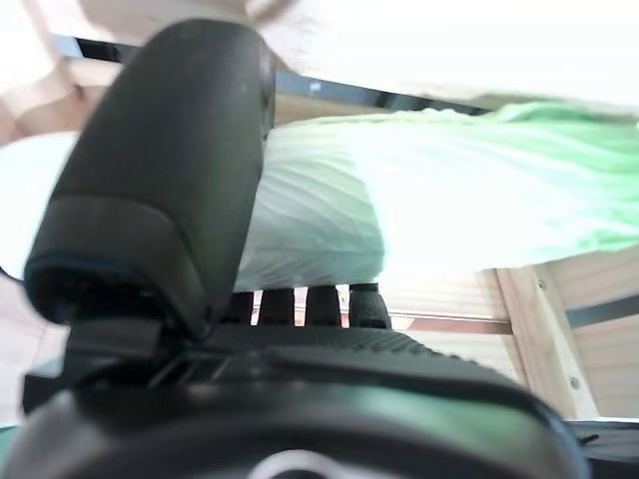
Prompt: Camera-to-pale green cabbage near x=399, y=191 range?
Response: Relative to the camera, the pale green cabbage near x=399, y=191 sits at a depth of 10.0 cm.

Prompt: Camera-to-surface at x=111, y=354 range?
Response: Relative to the camera, the surface at x=111, y=354 sits at a depth of 5.2 cm.

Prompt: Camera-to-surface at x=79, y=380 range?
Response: Relative to the camera, the surface at x=79, y=380 sits at a depth of 5.0 cm.

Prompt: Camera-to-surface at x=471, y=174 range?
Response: Relative to the camera, the surface at x=471, y=174 sits at a depth of 10.3 cm.

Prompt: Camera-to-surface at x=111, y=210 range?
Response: Relative to the camera, the surface at x=111, y=210 sits at a depth of 5.3 cm.

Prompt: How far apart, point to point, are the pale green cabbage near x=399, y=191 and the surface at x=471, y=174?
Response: In the real scene, the pale green cabbage near x=399, y=191 and the surface at x=471, y=174 are separated by 2.6 cm, point to point.

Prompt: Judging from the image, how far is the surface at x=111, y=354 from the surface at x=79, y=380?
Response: Measured in 3D, the distance from the surface at x=111, y=354 to the surface at x=79, y=380 is 0.6 cm.

